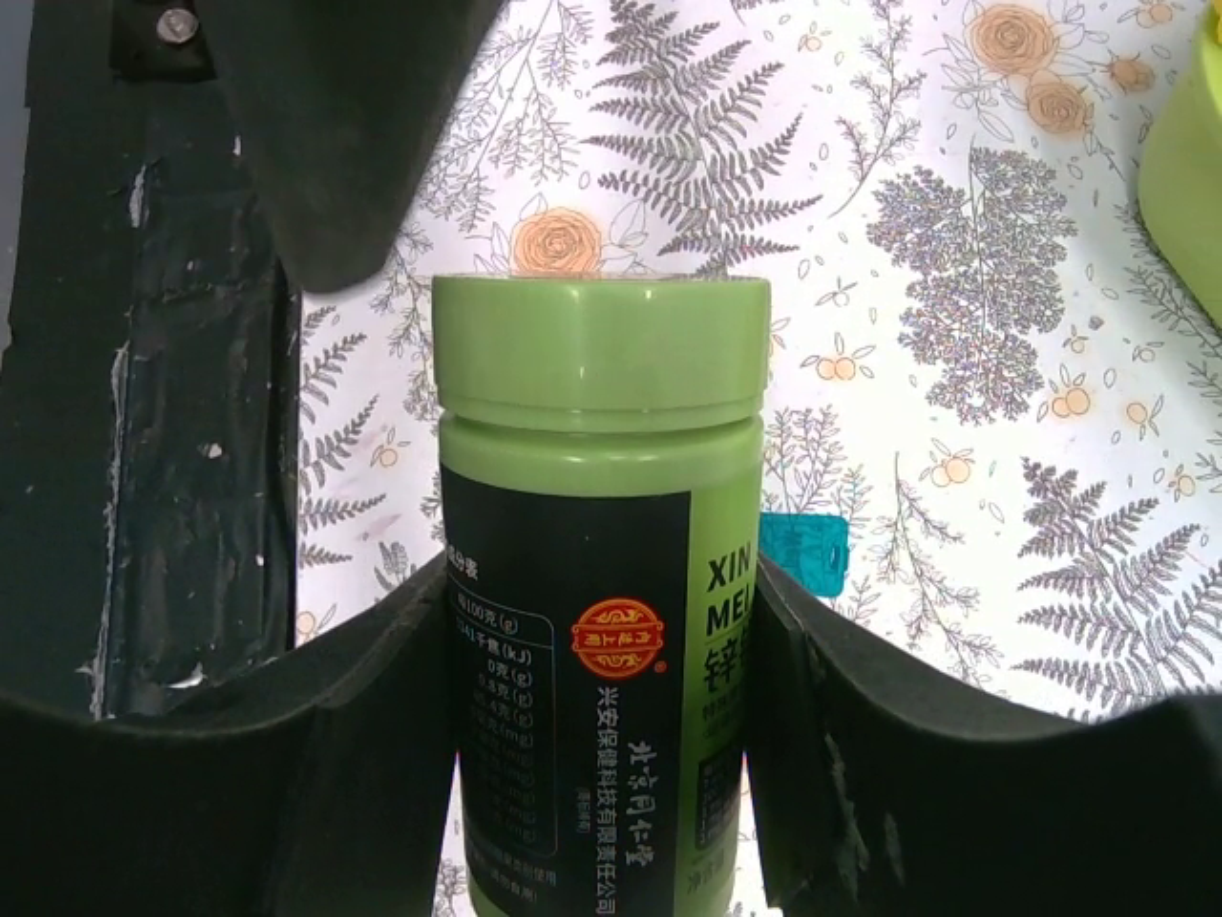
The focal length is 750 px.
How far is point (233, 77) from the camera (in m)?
0.110
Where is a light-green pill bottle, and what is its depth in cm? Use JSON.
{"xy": [602, 574], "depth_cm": 9.7}
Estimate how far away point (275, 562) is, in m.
0.304
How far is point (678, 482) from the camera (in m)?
0.095
